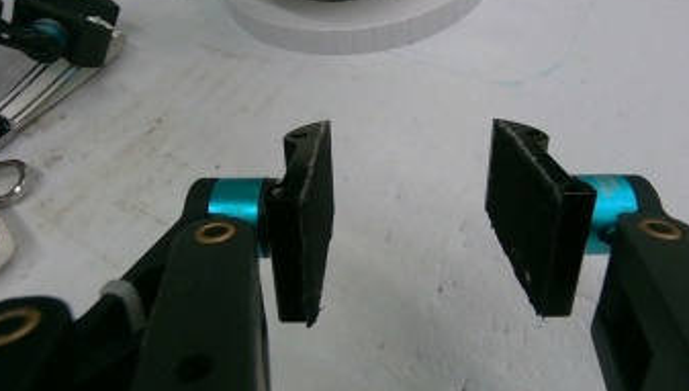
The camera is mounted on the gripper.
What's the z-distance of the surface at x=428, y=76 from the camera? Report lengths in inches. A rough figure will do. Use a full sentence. The estimated depth of the surface at x=428, y=76 from the camera is 8in.
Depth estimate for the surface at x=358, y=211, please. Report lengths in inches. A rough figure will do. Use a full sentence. The surface at x=358, y=211 lies at roughly 7in from the camera.
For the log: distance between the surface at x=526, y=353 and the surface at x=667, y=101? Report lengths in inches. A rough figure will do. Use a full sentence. The estimated distance from the surface at x=667, y=101 to the surface at x=526, y=353 is 5in.
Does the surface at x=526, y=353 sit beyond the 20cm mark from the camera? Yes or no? no
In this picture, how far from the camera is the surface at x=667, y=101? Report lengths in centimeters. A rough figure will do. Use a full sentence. Relative to the camera, the surface at x=667, y=101 sits at a depth of 18cm.
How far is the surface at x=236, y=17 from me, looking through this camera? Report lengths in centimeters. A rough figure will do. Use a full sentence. Relative to the camera, the surface at x=236, y=17 sits at a depth of 26cm.
